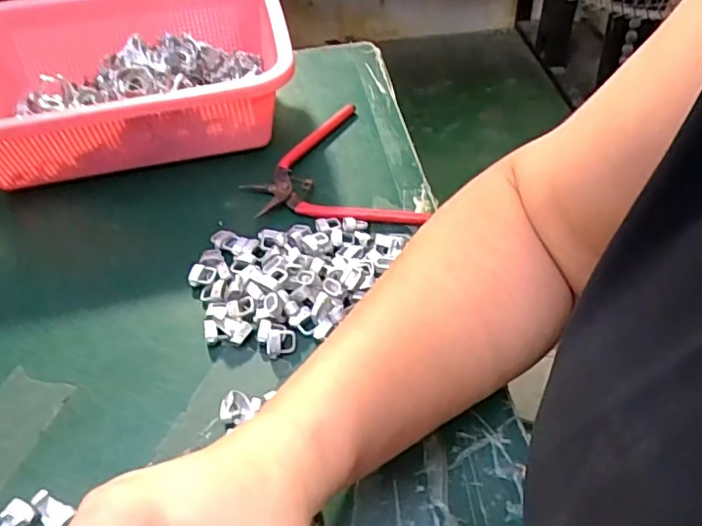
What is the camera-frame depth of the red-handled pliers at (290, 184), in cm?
44.4
